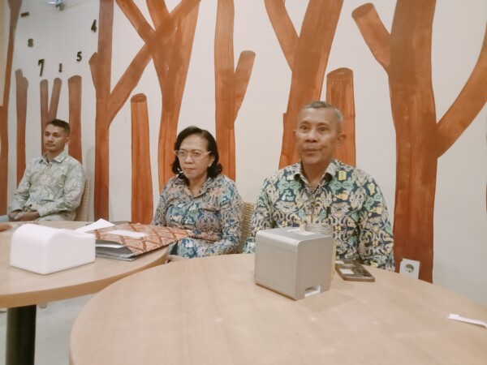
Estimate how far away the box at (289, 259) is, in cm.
90.9
